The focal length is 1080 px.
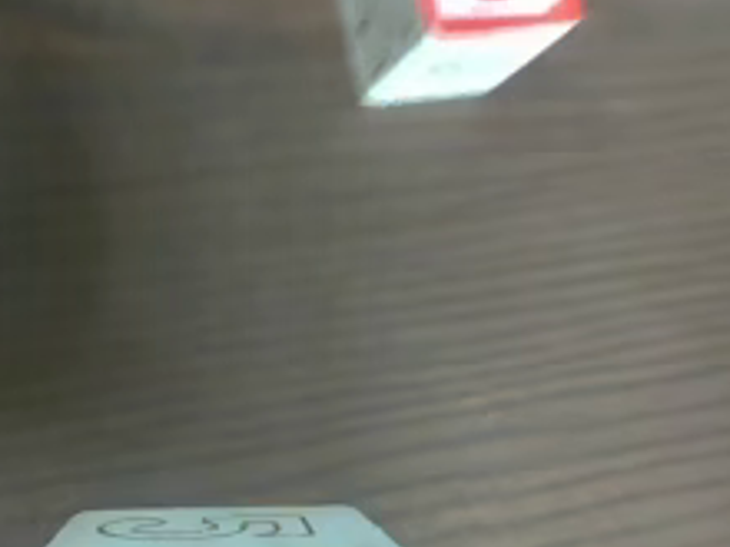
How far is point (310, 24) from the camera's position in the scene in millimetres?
214

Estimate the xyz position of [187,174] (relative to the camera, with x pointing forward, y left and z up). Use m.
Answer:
(0.197, 0.033, 0.018)

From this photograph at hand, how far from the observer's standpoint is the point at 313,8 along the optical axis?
0.705 ft

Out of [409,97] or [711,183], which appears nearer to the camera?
[409,97]

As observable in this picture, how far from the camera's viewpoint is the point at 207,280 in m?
0.19

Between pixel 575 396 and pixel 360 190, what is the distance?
5.9 centimetres

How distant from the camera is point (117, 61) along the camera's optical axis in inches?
7.72

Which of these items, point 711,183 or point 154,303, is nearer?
point 154,303

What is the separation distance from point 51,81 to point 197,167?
0.03 metres

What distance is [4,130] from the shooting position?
18.5 centimetres

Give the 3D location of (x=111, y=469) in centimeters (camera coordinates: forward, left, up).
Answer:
(17.9, 4.3, -3.3)

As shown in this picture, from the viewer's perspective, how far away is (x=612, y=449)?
219 mm

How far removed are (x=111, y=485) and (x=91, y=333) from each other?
0.03 m

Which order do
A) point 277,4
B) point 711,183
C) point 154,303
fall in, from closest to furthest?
1. point 154,303
2. point 277,4
3. point 711,183

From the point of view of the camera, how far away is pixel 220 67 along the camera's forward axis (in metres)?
0.20

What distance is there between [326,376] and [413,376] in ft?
0.06

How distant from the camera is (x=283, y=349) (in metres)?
0.20

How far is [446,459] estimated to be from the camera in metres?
0.20

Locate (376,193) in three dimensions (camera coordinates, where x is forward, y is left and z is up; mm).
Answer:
(211, -1, 15)

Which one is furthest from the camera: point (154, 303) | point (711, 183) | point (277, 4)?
point (711, 183)

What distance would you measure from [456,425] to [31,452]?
0.261 ft

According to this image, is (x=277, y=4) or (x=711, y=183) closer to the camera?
(x=277, y=4)

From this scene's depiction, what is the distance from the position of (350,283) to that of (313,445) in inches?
1.24
